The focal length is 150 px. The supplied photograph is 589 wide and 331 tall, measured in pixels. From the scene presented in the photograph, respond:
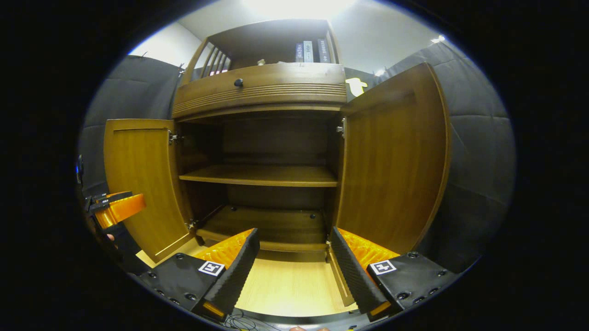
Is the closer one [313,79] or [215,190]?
[313,79]

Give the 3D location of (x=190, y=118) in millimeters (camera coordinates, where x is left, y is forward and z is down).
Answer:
(333, 356, -183)

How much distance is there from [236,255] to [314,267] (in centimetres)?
55.9

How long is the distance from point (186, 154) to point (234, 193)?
1.394 ft

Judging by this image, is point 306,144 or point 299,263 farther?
point 306,144

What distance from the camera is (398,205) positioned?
13.8 cm

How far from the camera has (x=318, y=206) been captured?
0.788 meters

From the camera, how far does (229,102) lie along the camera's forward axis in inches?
12.95

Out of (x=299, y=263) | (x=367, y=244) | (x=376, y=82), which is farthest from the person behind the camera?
(x=376, y=82)

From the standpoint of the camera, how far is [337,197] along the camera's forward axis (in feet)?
1.290

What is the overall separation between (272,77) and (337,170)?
0.349 m

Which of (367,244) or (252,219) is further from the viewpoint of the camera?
(252,219)

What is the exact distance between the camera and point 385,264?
0.061m

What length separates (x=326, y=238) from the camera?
1.764 feet

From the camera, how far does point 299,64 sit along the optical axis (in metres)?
0.303

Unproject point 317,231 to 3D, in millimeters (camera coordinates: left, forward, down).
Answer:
(-97, 592, 312)

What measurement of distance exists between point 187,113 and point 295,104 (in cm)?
33.6

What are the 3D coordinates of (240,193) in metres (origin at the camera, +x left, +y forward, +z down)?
(0.313, 0.796, 0.158)

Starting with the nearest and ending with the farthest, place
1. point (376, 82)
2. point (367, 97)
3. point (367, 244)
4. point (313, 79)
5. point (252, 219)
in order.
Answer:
point (367, 244)
point (367, 97)
point (313, 79)
point (252, 219)
point (376, 82)

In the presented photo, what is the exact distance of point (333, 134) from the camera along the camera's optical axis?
478 mm

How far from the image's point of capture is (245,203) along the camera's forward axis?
80.9 cm

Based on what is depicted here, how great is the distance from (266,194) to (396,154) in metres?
0.724

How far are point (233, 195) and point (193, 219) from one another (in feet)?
1.125
